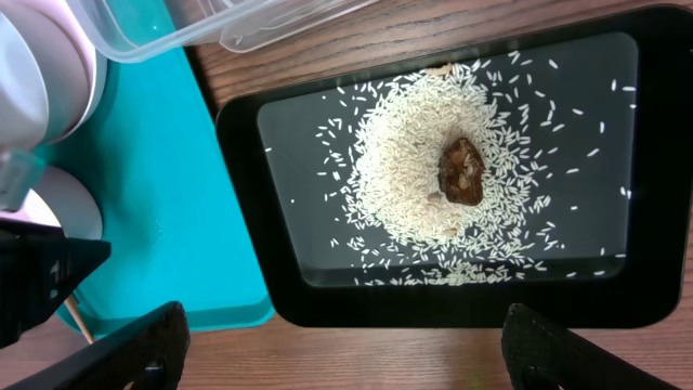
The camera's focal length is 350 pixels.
Q1. Along the direction of approach, how far does the white bowl at (56, 55) lie ahead of the tips? Answer in metres. Leave out the unit.
A1. 0.20

Q2. Sideways and up-down adjustment to point the claw at the white bowl at (56, 55)? Answer in metres. Leave out the unit. Count right and up as positive.
A2. -0.21, 0.06

Q3. How far is the black tray at (629, 298) beyond where the jaws currently end, along the gripper axis? Answer in metres. Leave out the unit.
A3. 0.11

Q4. Side offset from my fingertips to the black tray at (629, 298)? Answer in metres. Leave out the unit. Count right as positive.
A4. 0.19

